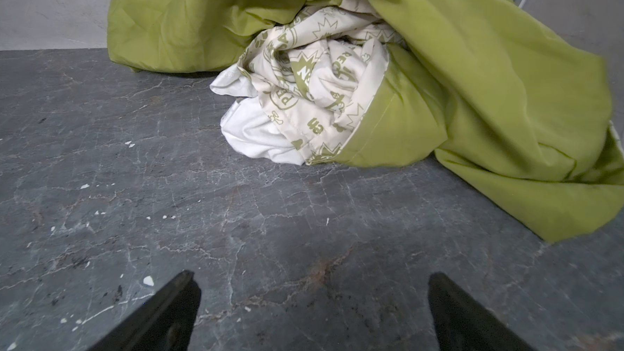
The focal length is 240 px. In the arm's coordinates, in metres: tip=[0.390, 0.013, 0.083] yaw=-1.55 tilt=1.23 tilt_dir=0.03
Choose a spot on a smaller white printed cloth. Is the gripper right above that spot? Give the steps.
Smaller white printed cloth: at (319, 90)
Spot straight below the gripper: (312, 320)
Error right in the image ≈ 0.007 m
Error up in the image ≈ 0.132 m
Image right, in the arm's axes = (cos(yaw), sin(yaw)) = (cos(-1.55), sin(-1.55)) = (0.021, -1.000)
Image up, in the arm's axes = (-sin(yaw), cos(yaw)) = (1.000, 0.021)
Move = error right * image right + error up * image up = 0.007 * (0.021, -1.000) + 0.132 * (1.000, 0.021) = (0.132, -0.004) m
Target = tip + move = (0.390, 0.013) + (0.132, -0.004) = (0.522, 0.009) m
Length of the move = sqrt(0.132^2 + (-0.004)^2) = 0.132 m
Lined up (within 0.02 m)? 0.132 >= 0.02, so no
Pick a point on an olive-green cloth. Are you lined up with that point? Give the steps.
Olive-green cloth: at (464, 64)
Spot straight below the gripper: (312, 320)
Error right in the image ≈ 0.099 m
Error up in the image ≈ 0.111 m
Image right, in the arm's axes = (cos(yaw), sin(yaw)) = (cos(-1.55), sin(-1.55)) = (0.021, -1.000)
Image up, in the arm's axes = (-sin(yaw), cos(yaw)) = (1.000, 0.021)
Move = error right * image right + error up * image up = 0.099 * (0.021, -1.000) + 0.111 * (1.000, 0.021) = (0.113, -0.097) m
Target = tip + move = (0.390, 0.013) + (0.113, -0.097) = (0.503, -0.084) m
Length of the move = sqrt(0.113^2 + (-0.097)^2) = 0.149 m
Lined up (within 0.02 m)? 0.149 >= 0.02, so no
